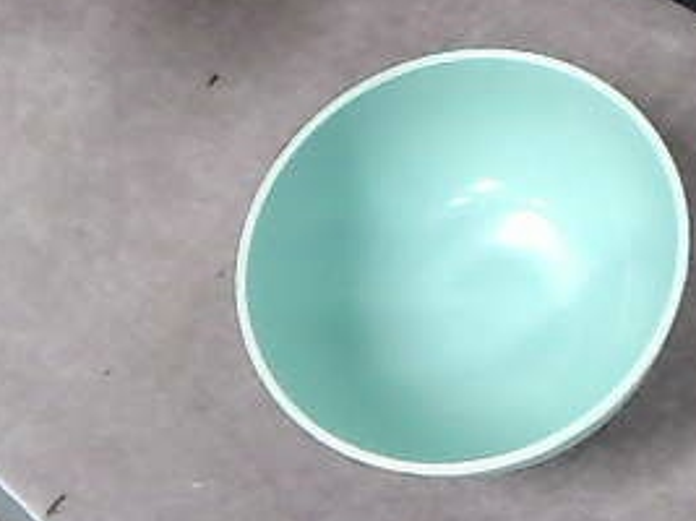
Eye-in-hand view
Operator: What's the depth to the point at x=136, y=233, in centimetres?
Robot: Close to 40.8 cm.
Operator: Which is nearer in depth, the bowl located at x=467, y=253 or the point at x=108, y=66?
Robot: Going with the bowl located at x=467, y=253.
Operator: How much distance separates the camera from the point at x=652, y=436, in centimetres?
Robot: Maybe 32.7 cm.
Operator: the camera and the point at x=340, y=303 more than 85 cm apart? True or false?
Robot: False
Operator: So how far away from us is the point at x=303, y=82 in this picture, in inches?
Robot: Maybe 16.2 in.
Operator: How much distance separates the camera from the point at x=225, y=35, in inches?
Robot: I'd say 16.9 in.
